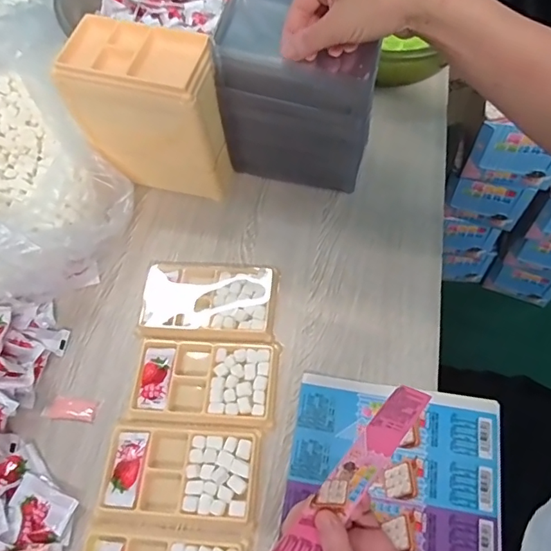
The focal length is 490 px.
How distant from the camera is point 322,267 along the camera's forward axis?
0.509 metres

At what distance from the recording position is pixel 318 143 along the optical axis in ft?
1.613

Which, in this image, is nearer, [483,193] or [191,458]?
[191,458]

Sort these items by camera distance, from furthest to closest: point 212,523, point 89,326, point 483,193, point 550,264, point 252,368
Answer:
point 550,264 > point 483,193 > point 89,326 > point 252,368 > point 212,523

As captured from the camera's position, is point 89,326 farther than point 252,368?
Yes

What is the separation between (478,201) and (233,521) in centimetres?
72.7

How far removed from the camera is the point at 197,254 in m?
0.536

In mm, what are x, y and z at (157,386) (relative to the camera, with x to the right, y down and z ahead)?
(-109, 102, 458)

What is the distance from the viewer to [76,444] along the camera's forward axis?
0.450 m

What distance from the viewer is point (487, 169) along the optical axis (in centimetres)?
81.1

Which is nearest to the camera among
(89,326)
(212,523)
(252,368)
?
(212,523)

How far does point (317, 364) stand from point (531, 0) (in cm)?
177.4

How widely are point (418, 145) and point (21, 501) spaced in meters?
0.532

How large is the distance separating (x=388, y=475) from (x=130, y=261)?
1.095ft

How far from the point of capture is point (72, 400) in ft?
1.547

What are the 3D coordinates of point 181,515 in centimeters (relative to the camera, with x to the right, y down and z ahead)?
(-7.6, 19.6, 40.5)

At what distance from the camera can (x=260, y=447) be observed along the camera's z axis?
429mm

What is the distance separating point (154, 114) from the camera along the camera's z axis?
0.452 m

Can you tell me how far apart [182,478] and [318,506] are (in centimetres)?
13.7

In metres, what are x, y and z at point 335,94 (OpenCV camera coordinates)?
(0.053, -0.161, 0.434)

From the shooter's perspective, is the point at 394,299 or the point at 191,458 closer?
the point at 191,458

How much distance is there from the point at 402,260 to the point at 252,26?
273 mm

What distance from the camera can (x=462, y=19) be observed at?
34.5cm
